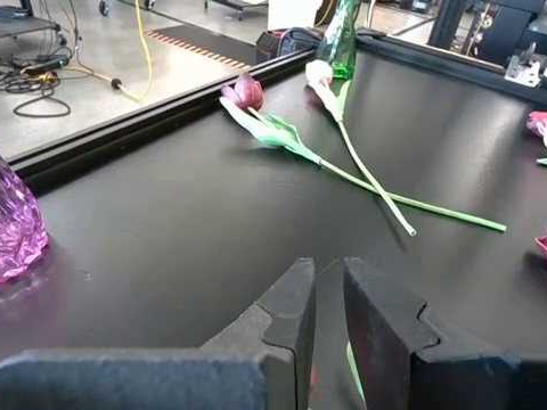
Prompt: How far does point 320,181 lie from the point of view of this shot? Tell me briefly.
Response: Roughly 0.33m from the viewpoint.

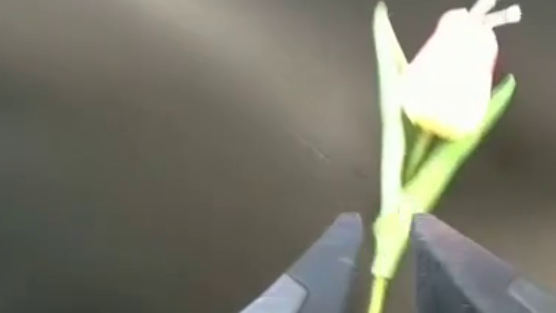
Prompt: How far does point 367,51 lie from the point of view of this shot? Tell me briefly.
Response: Roughly 0.22m from the viewpoint.

